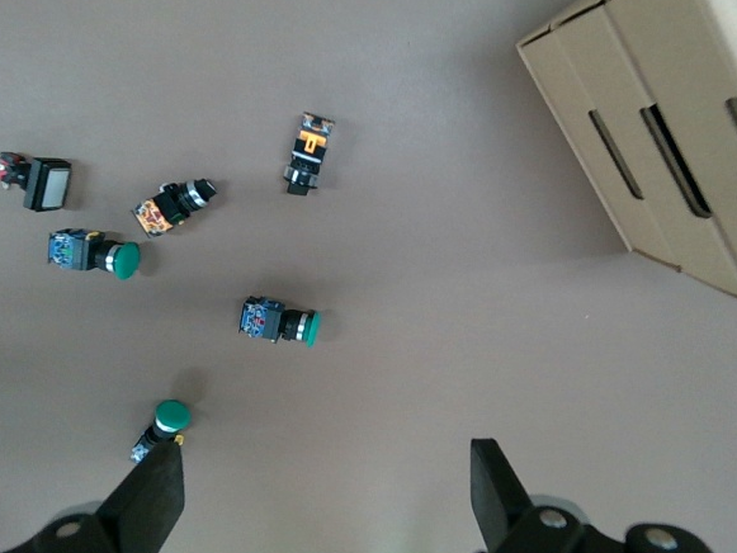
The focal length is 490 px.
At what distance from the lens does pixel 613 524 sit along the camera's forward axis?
609 millimetres

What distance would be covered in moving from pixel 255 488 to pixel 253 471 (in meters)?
0.025

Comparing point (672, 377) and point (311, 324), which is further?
point (672, 377)

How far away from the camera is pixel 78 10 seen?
0.439 metres

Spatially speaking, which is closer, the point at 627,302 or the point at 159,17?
the point at 159,17

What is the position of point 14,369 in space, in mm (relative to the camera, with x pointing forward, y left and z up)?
(536, 395, -104)

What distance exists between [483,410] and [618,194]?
0.890 ft

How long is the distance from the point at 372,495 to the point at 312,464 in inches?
3.25

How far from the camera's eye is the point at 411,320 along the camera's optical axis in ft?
1.741

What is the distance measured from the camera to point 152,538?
0.126m

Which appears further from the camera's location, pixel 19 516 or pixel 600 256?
pixel 19 516

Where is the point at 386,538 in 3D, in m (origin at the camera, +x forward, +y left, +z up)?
(0.609, -0.022, -0.324)

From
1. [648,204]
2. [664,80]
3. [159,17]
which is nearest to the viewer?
[664,80]

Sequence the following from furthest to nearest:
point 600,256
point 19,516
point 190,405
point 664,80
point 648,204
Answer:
1. point 19,516
2. point 190,405
3. point 600,256
4. point 648,204
5. point 664,80

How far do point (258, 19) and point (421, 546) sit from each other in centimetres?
62.1

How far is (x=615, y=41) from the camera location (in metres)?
0.304

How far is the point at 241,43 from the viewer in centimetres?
45.0

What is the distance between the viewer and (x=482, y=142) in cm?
48.0

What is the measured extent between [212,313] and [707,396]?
563mm

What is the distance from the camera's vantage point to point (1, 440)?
1.839 ft

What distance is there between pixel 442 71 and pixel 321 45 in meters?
0.116

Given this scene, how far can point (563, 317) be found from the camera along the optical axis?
53.3 cm

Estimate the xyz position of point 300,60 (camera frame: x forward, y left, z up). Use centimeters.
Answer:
(45.5, 6.4, 20.3)
